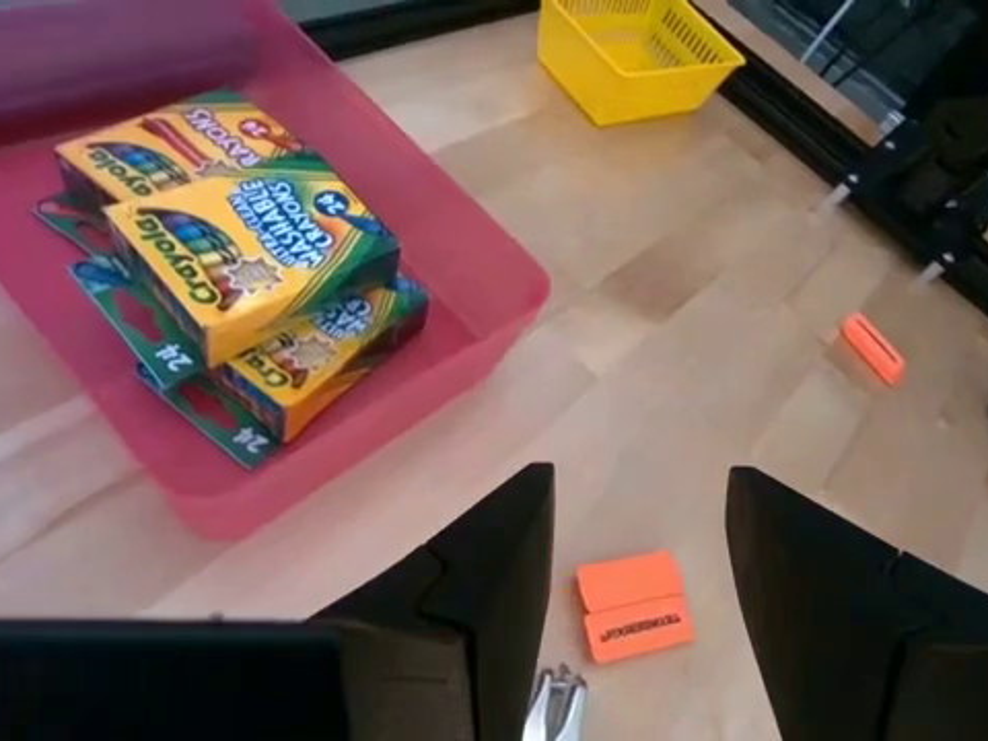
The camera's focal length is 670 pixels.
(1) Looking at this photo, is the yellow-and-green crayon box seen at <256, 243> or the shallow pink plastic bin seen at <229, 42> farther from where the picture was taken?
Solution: the shallow pink plastic bin
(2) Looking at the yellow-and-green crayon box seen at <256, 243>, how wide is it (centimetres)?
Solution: 9.7 centimetres
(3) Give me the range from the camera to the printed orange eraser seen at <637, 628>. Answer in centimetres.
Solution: 30.2 centimetres
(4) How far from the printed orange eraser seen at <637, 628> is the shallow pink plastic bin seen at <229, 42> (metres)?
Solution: 0.383 metres
